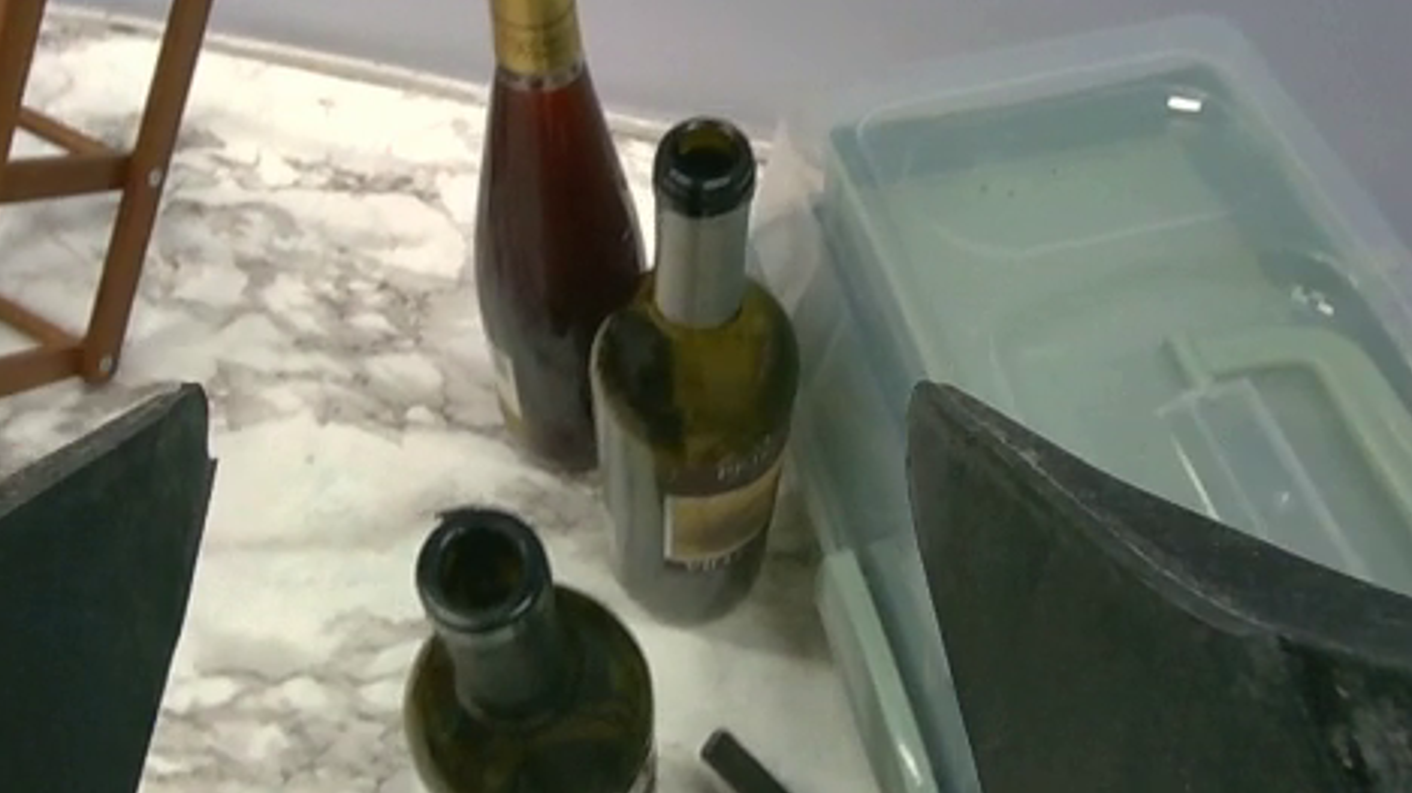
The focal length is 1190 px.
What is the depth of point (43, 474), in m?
0.114
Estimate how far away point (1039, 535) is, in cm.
10.2
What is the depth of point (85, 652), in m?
0.113
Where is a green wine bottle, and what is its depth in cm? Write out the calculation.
Position in the image: (695, 369)
Edges: (592, 370), (798, 370)
Apparent span = 798 - 592 = 206 px
Physical span ~ 7.1 cm
Depth = focal length * physical span / apparent span = 1190 * 7.1 / 206 = 41.0 cm
